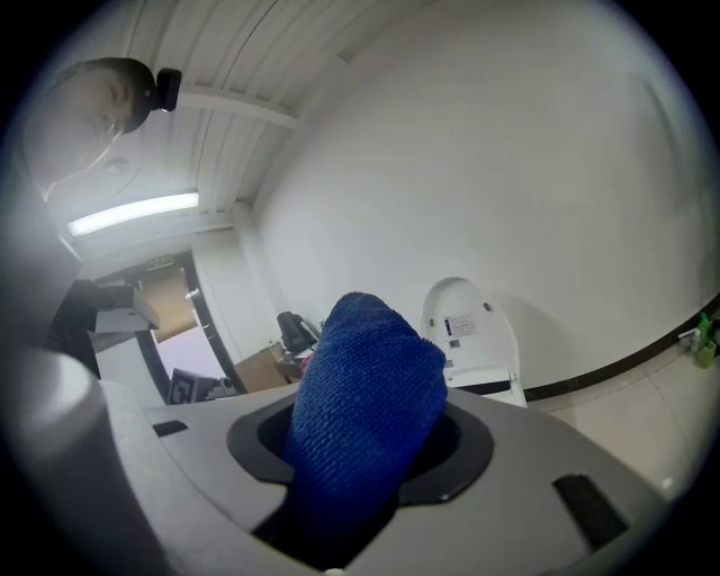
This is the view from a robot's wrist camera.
### What is the depth value of the surface at (398,300) in inches? Digits only.
40.4

### How far away from the viewer does the cloth sit in inches? Digits only.
2.4

